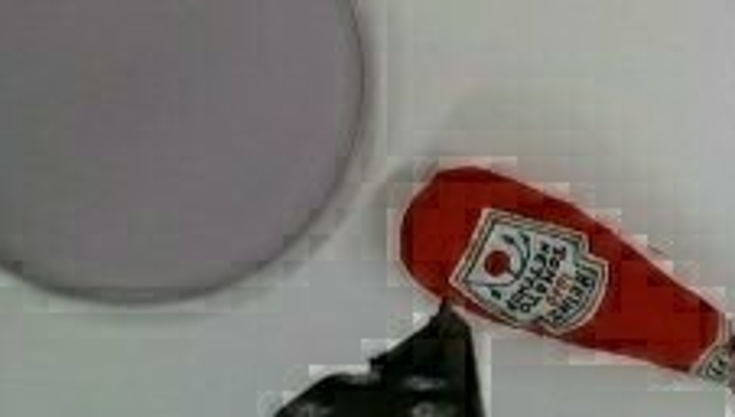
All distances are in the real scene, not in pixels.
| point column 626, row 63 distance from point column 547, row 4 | 51 millimeters. |
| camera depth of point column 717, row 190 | 516 millimeters. |
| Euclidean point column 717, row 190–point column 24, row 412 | 373 millimeters. |
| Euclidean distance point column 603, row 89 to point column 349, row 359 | 193 millimeters. |
